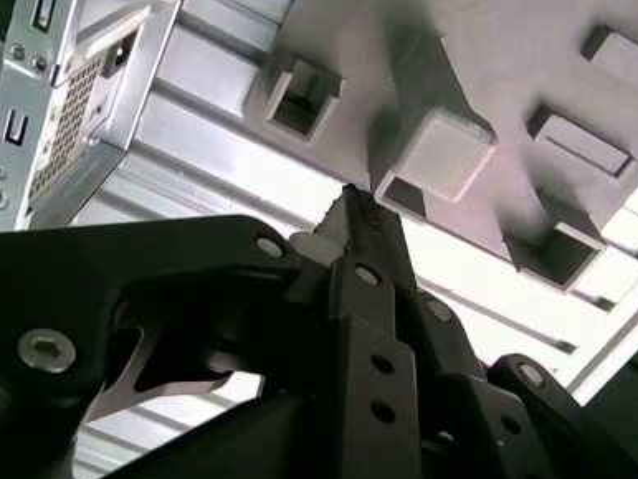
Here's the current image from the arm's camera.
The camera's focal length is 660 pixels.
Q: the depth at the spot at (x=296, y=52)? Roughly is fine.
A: 35 centimetres or so.
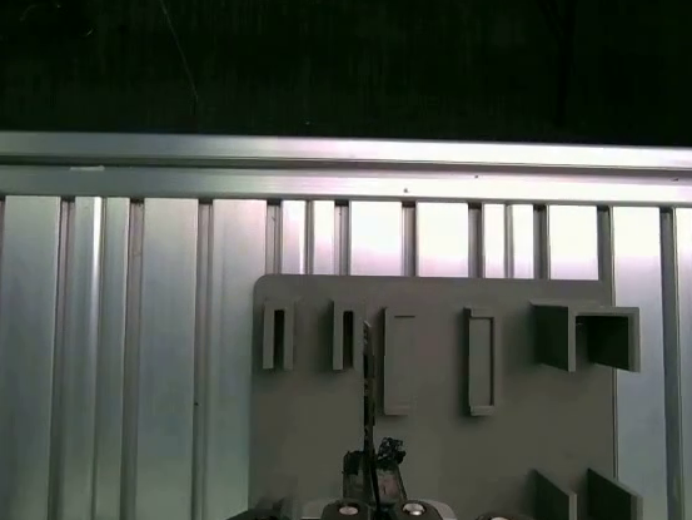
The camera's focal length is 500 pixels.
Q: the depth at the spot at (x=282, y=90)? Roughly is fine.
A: 106 centimetres or so.
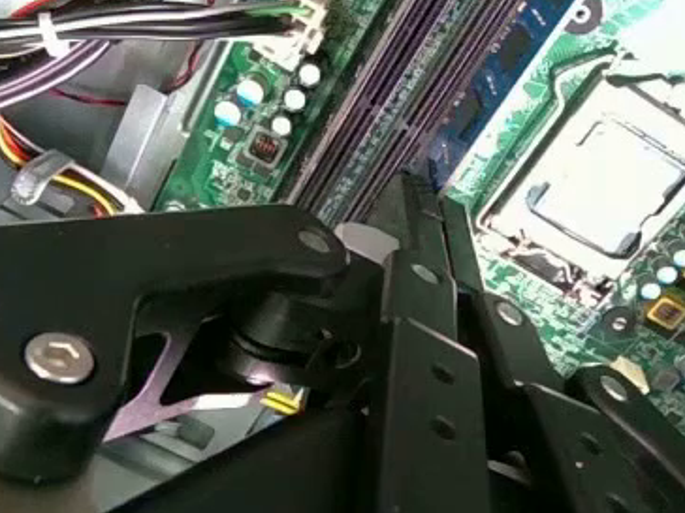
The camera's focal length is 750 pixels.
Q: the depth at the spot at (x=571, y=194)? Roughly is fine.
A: 23 centimetres or so.
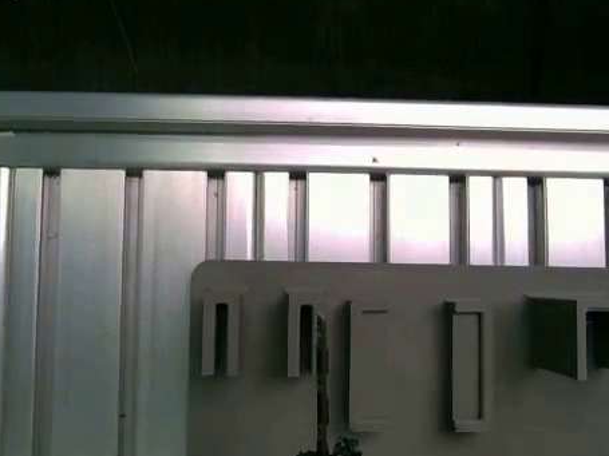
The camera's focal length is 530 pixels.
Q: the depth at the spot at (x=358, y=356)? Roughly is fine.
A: 24 centimetres or so.
